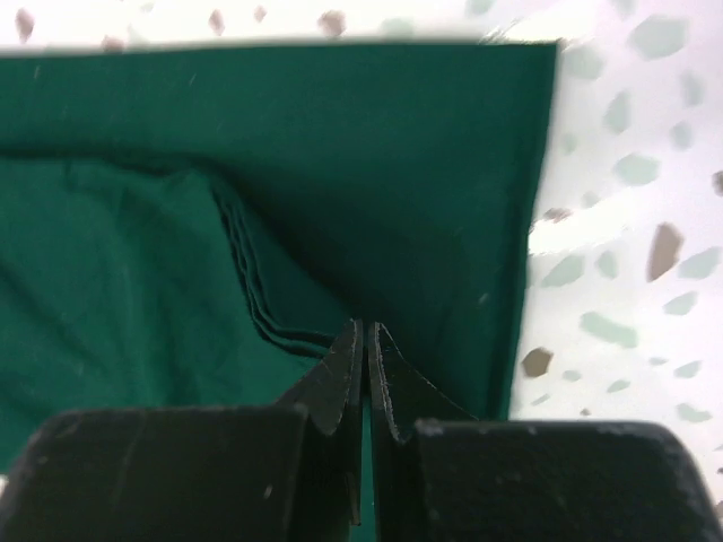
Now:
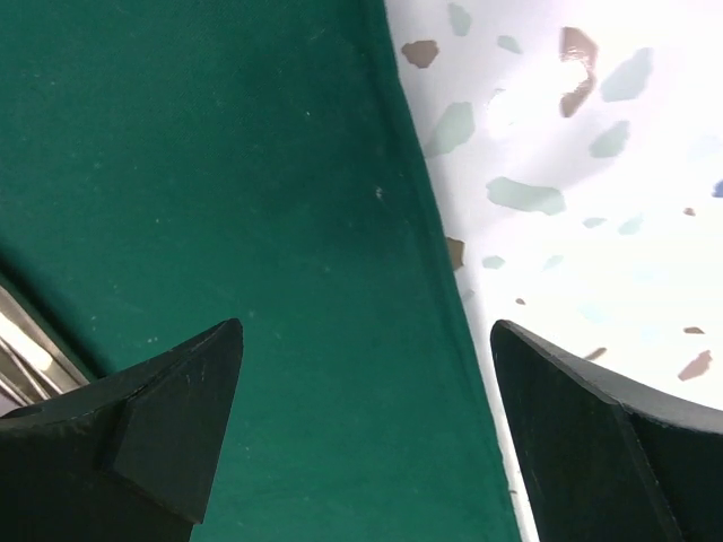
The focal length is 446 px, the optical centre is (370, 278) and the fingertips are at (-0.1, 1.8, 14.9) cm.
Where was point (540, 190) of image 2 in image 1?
[621, 328]
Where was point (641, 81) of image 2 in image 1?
[709, 268]
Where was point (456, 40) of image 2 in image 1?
[583, 210]
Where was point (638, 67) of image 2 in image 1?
[709, 259]
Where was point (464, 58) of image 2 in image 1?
[588, 224]
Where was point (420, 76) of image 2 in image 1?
[551, 228]
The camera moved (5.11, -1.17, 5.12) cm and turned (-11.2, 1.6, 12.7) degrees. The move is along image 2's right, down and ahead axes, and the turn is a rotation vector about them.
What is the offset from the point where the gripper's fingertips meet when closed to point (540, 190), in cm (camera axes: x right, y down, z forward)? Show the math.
In image 1: (621, 328)
Lens distortion: small
Corrected for the turn = (621, 328) rotated by (11.2, -1.6, -12.7) degrees = (602, 186)
Disparity in x = 602 − 540 = 62 px
Pixels from centre = 602 − 370 = 232 px
Depth = (focal length × move right − pixels from centre × move ahead) ÷ disparity = (446 × 5.11 − 232 × 5.12) ÷ 62 = (2279.06 − 1187.84) ÷ 62 = 1091.22 ÷ 62 = 17.6 cm
Right of the camera = (x − centre x) × depth ÷ focal length = (540 − 370) × 17.6 ÷ 446 = 6.7 cm
Down from the camera = (y − centre y) × depth ÷ focal length = (190 − 278) × 17.6 ÷ 446 = -3.5 cm
Offset = (right, down, depth) − fingertips = (6.7, -3.5, 17.6) − (-0.1, 1.8, 14.9) = (6.8, -5.3, 2.7) cm
Would the fingertips close on that exact spot? no
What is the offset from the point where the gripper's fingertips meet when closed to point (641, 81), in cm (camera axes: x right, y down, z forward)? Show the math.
In image 1: (709, 268)
Lens distortion: too large to triangulate
Estimated depth ≈ 14.5 cm
Right of the camera = (x − centre x) × depth ÷ focal length = (641 − 370) × 14.5 ÷ 446 = 8.8 cm
Down from the camera = (y − centre y) × depth ÷ focal length = (81 − 278) × 14.5 ÷ 446 = -6.4 cm
Offset = (right, down, depth) − fingertips = (8.8, -6.4, 14.5) − (-0.1, 1.8, 14.9) = (8.9, -8.2, -0.4) cm
Would the fingertips close on that exact spot? no
